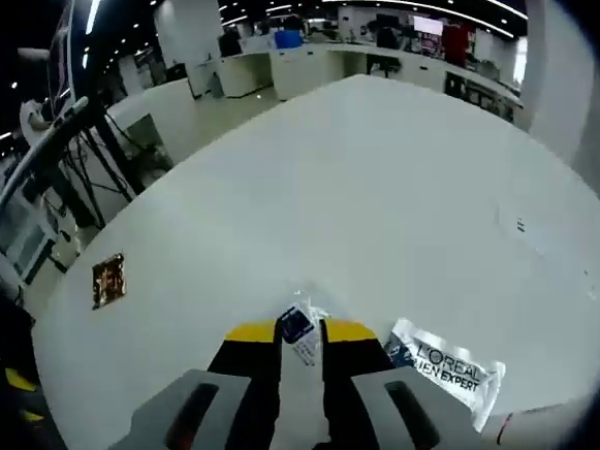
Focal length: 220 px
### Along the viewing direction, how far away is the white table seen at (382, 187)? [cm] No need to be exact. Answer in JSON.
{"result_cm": 23}

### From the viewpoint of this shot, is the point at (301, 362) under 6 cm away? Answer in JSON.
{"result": false}

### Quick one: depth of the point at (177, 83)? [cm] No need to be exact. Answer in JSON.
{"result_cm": 125}

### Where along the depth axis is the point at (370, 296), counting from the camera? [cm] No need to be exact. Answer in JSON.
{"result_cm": 15}

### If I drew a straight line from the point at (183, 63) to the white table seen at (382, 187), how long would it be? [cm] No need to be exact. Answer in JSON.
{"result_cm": 448}

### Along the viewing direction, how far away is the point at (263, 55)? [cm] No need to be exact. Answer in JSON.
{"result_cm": 272}

